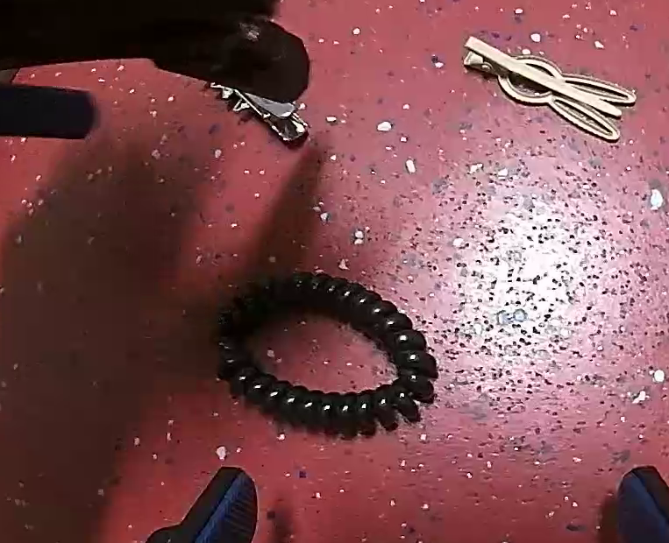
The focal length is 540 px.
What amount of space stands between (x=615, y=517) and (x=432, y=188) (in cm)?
10.4

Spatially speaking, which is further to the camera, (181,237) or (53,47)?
(181,237)

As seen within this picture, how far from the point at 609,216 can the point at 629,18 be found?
81 millimetres

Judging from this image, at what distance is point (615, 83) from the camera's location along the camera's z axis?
14.8 centimetres

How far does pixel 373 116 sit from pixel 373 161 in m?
0.017

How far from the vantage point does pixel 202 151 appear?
0.185 metres

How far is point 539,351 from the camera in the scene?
0.131 metres

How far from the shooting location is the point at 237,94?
7.23 inches

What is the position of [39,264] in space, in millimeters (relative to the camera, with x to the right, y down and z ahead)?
(-122, -6, 198)

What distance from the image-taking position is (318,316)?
0.497 ft

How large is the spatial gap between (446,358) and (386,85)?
0.092 metres

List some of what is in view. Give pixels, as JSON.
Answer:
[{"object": "silver hair clip", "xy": [273, 111]}]

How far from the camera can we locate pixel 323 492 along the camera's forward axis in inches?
5.38

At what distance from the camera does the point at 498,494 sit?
0.403ft

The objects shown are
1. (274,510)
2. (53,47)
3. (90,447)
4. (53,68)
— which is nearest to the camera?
(53,47)

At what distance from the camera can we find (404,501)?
129 mm

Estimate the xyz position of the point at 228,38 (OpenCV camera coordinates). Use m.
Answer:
(-0.021, -0.044, 0.093)

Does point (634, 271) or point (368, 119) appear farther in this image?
point (368, 119)
